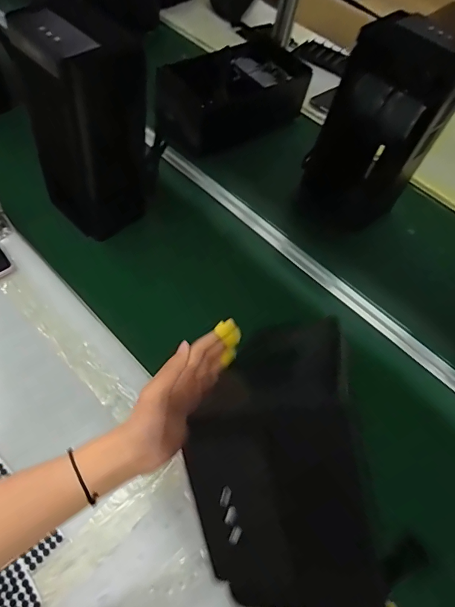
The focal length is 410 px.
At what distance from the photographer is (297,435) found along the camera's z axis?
1.140 feet

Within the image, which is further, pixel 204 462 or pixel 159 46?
pixel 159 46

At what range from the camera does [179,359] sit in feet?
1.167

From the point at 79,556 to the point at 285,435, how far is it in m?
0.391

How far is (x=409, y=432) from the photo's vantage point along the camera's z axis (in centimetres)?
90.2

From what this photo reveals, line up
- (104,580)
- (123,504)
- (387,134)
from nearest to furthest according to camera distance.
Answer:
(104,580), (123,504), (387,134)

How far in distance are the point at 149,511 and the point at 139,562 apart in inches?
2.55

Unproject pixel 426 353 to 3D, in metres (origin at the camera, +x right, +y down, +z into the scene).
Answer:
(0.426, 0.112, 0.926)

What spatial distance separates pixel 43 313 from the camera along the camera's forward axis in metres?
0.712

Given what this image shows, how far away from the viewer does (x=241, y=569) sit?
0.347 m

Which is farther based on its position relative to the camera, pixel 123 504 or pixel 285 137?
pixel 285 137

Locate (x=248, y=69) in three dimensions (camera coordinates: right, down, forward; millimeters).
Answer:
(47, -592, 1081)

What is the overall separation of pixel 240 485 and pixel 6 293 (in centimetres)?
60.0

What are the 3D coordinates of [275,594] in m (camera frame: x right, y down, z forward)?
(0.041, 0.253, 0.345)

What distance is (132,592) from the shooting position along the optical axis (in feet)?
1.696

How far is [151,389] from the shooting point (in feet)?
1.165

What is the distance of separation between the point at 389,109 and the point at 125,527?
0.860 m

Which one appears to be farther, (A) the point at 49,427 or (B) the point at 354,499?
(A) the point at 49,427

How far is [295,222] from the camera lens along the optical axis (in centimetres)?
103.9

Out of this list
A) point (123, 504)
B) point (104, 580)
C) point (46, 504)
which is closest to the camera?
point (46, 504)

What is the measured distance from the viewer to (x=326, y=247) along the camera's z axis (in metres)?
1.049

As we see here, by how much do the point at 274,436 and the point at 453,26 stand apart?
6.259 feet

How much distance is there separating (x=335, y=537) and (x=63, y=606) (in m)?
0.402
